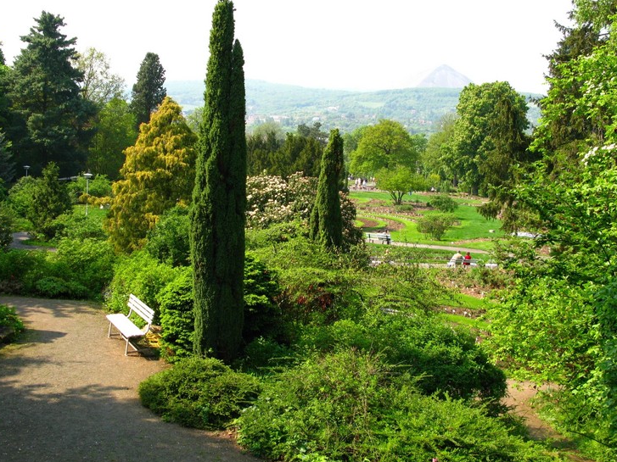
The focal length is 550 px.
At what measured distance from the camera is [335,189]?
1710cm

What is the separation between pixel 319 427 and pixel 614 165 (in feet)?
21.9

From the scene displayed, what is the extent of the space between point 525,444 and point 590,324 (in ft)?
5.87

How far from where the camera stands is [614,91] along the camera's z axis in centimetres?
868

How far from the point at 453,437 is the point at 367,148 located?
2255 inches

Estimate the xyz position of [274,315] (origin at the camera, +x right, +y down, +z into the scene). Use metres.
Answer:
(-0.74, 1.82, 12.04)

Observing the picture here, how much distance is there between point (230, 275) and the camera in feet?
35.3

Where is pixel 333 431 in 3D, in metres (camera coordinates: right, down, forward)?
(0.33, 2.72, 7.64)

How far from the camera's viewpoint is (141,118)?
56903mm

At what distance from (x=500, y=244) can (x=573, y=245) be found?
2360 millimetres

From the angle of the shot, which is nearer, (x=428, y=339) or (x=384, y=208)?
(x=428, y=339)

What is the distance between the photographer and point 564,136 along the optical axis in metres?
20.7

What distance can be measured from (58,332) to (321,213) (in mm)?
8291

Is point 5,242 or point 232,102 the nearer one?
point 232,102

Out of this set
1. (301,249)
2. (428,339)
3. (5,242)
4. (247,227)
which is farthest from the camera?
(247,227)

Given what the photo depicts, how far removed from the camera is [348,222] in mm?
23760

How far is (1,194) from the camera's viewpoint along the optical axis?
24.6 m

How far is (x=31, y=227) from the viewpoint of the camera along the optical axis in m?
25.1

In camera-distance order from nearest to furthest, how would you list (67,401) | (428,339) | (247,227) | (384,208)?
(67,401)
(428,339)
(247,227)
(384,208)

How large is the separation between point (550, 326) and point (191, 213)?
22.3 ft

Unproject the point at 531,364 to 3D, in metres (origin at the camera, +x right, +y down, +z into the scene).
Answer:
(3.61, 2.16, 9.18)

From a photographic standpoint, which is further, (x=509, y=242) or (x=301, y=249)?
(x=301, y=249)

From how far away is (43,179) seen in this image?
25.8 meters
